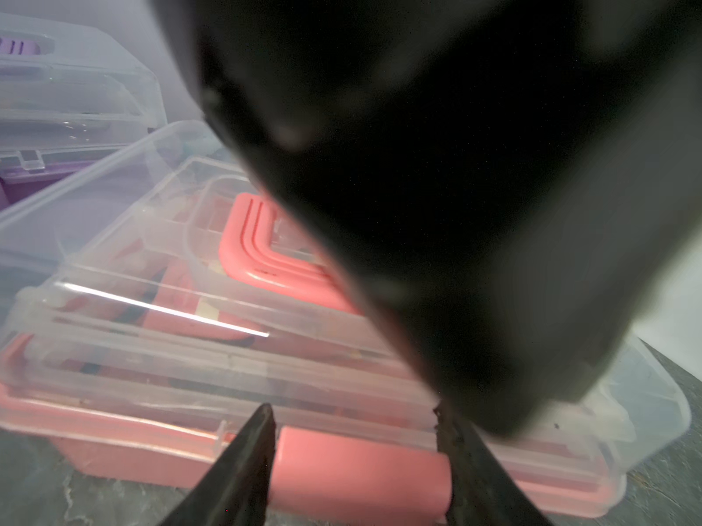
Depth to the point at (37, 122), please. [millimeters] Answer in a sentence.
The distance between the lens and the point at (37, 122) is 204 mm.

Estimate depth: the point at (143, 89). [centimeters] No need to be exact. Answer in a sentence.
Seen from the camera, the point at (143, 89) lies at a depth of 24 cm.

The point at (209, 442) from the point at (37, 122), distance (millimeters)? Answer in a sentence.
The segment joining the point at (209, 442) and the point at (37, 122) has a length of 247 mm.

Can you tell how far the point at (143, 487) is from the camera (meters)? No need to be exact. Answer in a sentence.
Relative to the camera, the point at (143, 487) sits at a depth of 0.15 m.

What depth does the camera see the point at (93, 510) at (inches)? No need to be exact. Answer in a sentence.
Looking through the camera, the point at (93, 510) is about 6 in away.

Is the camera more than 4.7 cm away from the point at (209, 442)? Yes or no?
Yes.

